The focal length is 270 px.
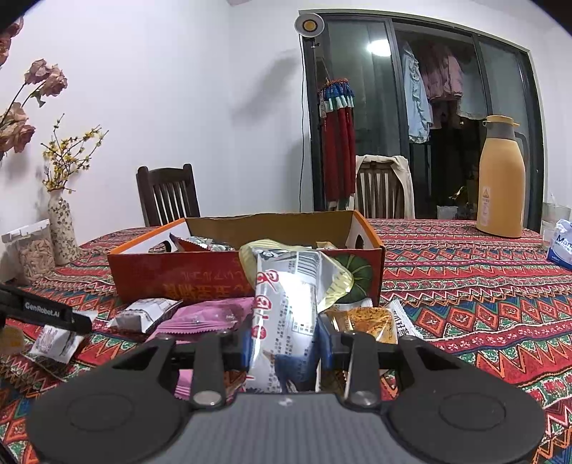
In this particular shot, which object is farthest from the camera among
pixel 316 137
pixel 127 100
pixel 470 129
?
pixel 470 129

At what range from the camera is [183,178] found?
122.4 cm

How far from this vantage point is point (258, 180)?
6.512 ft

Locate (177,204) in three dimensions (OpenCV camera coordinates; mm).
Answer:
(-523, -256, 1179)

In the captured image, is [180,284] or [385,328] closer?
[385,328]

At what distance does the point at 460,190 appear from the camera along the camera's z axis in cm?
318.3

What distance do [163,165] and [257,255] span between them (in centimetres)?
117.2

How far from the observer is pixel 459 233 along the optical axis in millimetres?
540

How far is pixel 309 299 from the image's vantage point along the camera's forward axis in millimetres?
131

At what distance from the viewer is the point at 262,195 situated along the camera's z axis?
2.016 m

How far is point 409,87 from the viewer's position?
1.945m

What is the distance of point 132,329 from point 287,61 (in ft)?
7.123

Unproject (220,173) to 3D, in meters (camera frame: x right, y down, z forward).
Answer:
(-0.448, -0.571, 1.696)

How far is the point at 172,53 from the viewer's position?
3.242 ft

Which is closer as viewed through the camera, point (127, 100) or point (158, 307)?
point (158, 307)

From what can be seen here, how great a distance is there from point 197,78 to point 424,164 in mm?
2885

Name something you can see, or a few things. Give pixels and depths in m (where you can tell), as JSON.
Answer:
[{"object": "orange cardboard box", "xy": [186, 271], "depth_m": 0.271}, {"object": "orange packet", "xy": [361, 318], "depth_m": 0.184}, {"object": "yellow thermos", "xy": [502, 178], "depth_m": 0.465}, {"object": "tissue pack", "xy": [561, 242]}, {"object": "long silver snack bag", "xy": [286, 307], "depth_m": 0.125}]

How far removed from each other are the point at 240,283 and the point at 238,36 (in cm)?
233.8
